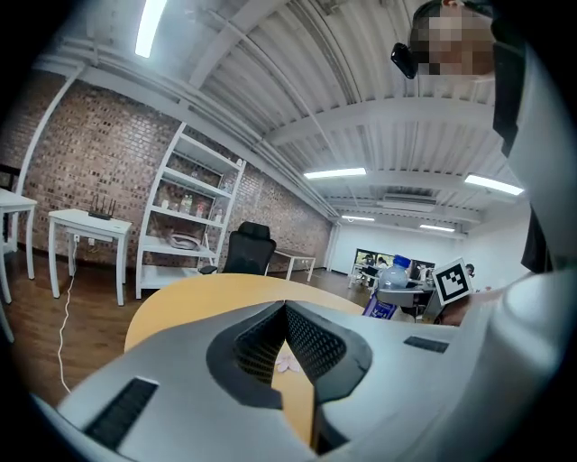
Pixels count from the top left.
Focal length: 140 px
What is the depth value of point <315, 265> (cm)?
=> 541.2 cm.
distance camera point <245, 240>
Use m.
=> 1.295 m.
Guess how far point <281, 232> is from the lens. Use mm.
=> 3457 mm.
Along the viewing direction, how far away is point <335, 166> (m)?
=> 2.786 m.
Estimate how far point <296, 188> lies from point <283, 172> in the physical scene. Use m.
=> 0.818 m.
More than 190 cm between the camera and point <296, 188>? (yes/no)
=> Yes.
